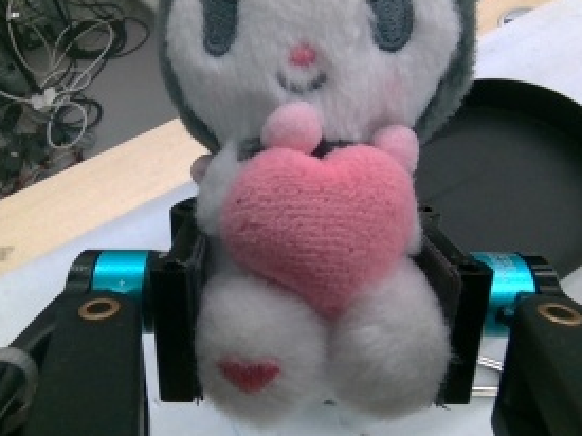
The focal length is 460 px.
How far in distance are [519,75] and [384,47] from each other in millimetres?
401

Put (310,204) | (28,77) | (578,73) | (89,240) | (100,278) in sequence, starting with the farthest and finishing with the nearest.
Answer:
(28,77) → (578,73) → (89,240) → (100,278) → (310,204)

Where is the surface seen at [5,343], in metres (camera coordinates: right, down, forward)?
(-0.185, 0.082, 0.282)

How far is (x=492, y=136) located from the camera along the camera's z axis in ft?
1.205

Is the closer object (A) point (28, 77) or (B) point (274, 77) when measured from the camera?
(B) point (274, 77)

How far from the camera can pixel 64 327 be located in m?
0.063

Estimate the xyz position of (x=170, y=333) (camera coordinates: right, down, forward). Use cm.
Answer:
(-2.0, 1.9, 7.5)

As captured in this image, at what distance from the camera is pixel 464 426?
262 millimetres

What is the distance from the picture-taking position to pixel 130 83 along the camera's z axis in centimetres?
132.8

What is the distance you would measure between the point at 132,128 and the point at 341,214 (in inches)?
51.02

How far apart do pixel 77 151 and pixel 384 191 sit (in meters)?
1.291

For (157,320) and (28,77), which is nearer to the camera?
(157,320)

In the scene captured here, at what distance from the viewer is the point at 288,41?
61 millimetres

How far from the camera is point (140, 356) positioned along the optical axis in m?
0.060

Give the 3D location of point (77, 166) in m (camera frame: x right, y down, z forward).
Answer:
(-0.185, -0.045, 0.382)

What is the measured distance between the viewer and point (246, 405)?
62 mm

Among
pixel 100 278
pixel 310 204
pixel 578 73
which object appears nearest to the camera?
pixel 310 204

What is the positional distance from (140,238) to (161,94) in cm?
109.0

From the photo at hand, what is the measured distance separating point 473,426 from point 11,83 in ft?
4.618

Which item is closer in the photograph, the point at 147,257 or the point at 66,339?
the point at 66,339

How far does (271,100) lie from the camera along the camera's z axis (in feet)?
0.208

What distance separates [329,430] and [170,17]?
9.70 inches

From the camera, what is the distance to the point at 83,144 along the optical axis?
120.3cm
